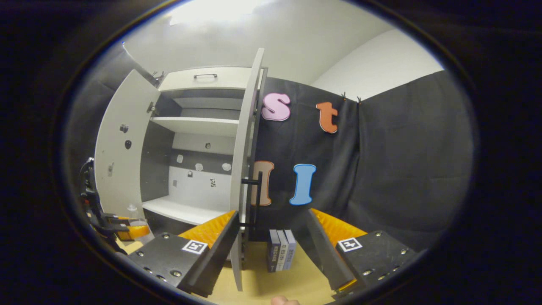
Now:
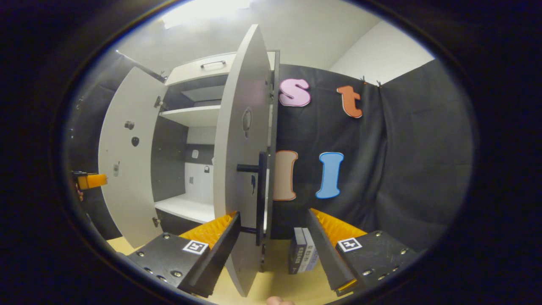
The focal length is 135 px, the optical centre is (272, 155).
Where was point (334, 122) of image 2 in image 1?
[310, 136]
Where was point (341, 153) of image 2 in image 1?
[314, 165]
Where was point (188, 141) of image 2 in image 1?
[173, 146]
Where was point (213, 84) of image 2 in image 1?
[203, 96]
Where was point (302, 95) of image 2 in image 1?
[283, 109]
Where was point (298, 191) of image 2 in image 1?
[273, 197]
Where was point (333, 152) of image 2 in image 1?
[307, 164]
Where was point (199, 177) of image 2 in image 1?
[182, 181]
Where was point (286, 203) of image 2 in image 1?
[262, 208]
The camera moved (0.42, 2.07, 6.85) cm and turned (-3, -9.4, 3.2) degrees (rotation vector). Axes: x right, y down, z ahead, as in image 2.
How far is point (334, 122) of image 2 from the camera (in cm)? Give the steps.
Same point in image 1: (310, 136)
Lens distortion: too large to triangulate
Depth by eye: about 68.6 cm
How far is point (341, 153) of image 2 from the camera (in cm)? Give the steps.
Same point in image 1: (314, 165)
Lens distortion: too large to triangulate
Depth by eye: about 68.3 cm
